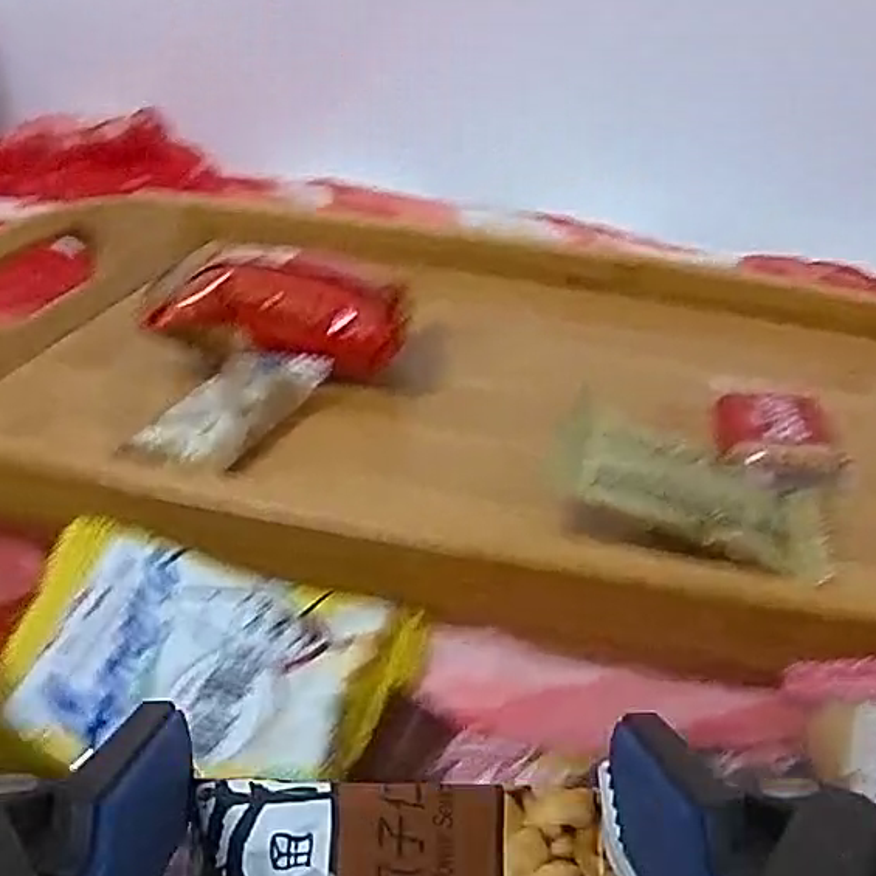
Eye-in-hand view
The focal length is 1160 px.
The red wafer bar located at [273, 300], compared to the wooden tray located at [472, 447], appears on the left side in the image.
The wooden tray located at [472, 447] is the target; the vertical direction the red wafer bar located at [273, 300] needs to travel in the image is down.
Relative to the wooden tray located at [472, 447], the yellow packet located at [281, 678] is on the left in the image.
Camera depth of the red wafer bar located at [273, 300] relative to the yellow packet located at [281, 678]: farther.
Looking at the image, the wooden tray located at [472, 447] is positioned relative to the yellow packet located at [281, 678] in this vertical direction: up.
